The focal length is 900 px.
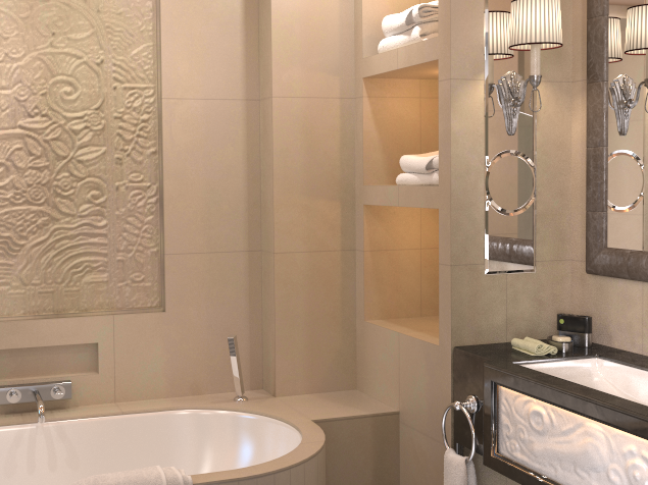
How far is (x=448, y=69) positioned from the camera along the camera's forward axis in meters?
3.13

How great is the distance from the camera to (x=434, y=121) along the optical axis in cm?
389

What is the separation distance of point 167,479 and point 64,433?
919 millimetres

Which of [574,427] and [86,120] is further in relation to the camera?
[86,120]

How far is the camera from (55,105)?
3505 millimetres

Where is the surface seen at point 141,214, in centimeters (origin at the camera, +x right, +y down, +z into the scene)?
(-75, -11, 367)

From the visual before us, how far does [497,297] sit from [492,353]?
0.25m

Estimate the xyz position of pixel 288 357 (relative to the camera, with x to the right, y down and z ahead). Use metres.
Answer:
(-0.15, 0.48, 3.77)

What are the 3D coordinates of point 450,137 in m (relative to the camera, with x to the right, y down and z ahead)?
(0.43, -0.36, 3.14)

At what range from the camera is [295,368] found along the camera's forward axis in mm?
3790

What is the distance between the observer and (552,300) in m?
3.34

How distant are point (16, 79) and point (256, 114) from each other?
990 millimetres

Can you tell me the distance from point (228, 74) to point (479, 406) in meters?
1.69

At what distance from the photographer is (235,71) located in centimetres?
376

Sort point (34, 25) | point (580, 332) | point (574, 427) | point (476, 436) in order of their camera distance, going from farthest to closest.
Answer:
1. point (34, 25)
2. point (580, 332)
3. point (476, 436)
4. point (574, 427)

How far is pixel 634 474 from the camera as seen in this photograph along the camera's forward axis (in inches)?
92.8

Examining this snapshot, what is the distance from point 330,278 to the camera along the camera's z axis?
383 cm

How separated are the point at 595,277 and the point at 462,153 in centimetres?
64

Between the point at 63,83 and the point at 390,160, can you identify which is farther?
the point at 390,160

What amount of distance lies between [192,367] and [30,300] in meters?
0.73

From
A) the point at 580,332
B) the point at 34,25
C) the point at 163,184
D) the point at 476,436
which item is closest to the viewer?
the point at 476,436

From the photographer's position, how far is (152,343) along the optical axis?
369 cm
